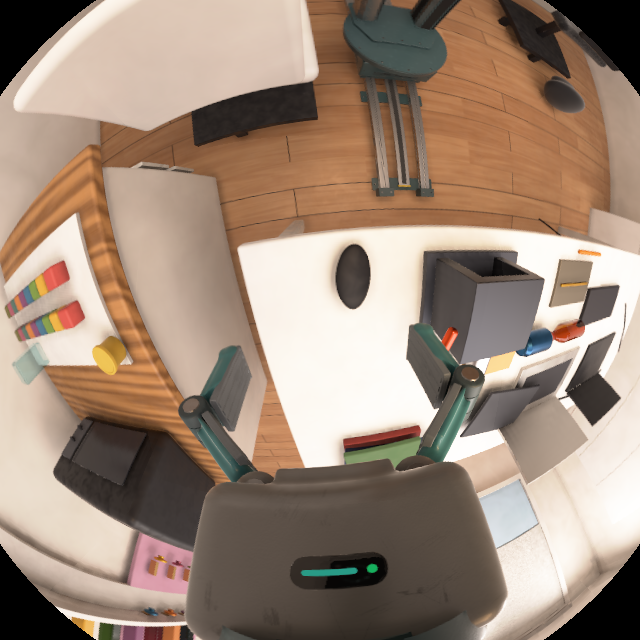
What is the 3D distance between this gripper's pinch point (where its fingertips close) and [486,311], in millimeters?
255

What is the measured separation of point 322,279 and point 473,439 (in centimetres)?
82.4

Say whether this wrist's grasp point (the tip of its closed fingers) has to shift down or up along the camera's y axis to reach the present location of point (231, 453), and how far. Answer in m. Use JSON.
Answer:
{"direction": "down", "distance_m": 0.028}

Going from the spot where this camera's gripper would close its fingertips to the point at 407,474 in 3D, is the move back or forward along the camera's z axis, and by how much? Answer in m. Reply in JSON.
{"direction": "back", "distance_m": 0.089}

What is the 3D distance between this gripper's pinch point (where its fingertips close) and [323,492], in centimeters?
9.3

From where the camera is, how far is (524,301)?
0.255 metres

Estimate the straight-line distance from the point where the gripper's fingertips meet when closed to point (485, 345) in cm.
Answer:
28.8

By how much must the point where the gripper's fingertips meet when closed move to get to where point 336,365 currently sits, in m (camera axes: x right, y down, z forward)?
(0.029, 0.072, 0.325)

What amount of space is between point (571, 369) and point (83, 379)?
1805mm

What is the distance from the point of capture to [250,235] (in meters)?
1.026

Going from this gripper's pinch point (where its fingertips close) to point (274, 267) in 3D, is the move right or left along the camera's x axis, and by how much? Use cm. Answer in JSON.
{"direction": "left", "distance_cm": 7.6}

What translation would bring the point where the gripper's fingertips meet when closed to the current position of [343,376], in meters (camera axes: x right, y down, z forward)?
(0.045, 0.098, 0.340)

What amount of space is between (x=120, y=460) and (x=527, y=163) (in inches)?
89.27

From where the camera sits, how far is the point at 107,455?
413mm

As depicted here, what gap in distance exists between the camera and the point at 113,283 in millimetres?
335

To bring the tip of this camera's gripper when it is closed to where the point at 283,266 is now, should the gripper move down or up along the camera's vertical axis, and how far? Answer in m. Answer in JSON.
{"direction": "up", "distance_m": 0.103}

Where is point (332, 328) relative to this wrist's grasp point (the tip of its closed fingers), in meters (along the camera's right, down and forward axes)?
(0.019, -0.003, 0.283)

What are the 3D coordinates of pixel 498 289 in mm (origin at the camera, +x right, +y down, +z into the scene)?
(235, -40, 246)

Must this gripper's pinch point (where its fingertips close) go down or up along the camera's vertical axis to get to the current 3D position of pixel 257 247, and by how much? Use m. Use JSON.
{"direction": "up", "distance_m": 0.131}

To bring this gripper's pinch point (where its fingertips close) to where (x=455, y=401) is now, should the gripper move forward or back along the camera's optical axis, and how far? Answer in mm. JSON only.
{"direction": "back", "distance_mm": 59}
